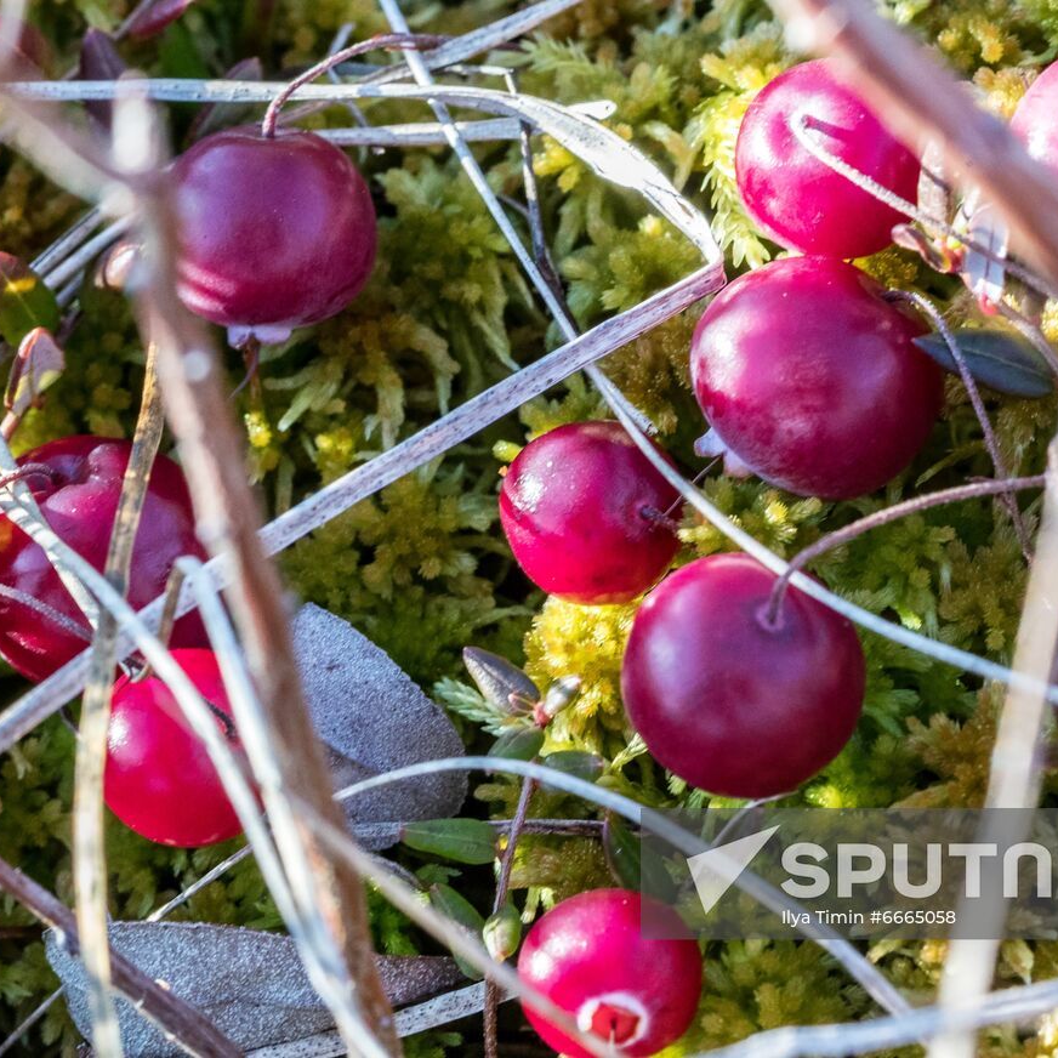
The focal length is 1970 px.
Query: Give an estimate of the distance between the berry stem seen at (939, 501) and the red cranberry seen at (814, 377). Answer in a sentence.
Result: A straight line from the berry stem seen at (939, 501) to the red cranberry seen at (814, 377) would be 0.4 inches long.
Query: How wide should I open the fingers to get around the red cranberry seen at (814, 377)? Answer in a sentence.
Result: The red cranberry seen at (814, 377) is approximately 0.5 inches in width.
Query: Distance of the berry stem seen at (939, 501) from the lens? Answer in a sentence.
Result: The estimated depth of the berry stem seen at (939, 501) from the camera is 3.3 inches.
